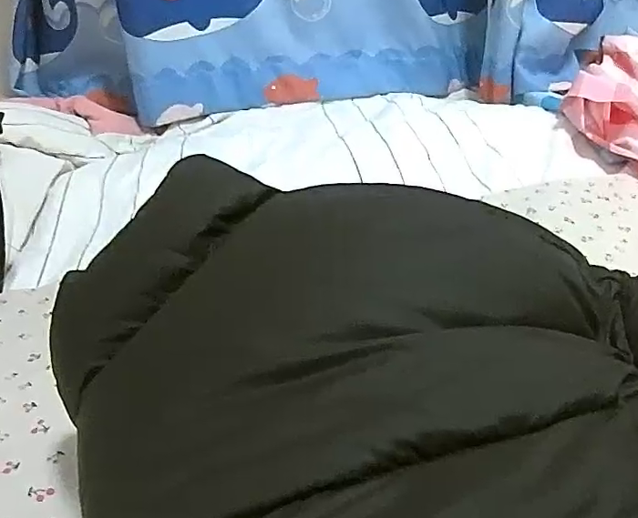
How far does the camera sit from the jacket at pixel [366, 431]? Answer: 15 cm
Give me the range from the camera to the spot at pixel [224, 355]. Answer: 18 cm
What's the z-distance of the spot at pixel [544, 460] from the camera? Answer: 14 cm
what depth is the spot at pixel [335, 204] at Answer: 23 cm
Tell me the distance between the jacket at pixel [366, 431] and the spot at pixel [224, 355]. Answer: 6 cm
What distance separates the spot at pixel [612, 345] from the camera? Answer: 21 cm
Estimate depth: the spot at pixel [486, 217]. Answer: 23 cm
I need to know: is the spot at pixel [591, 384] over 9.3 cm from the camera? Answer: yes
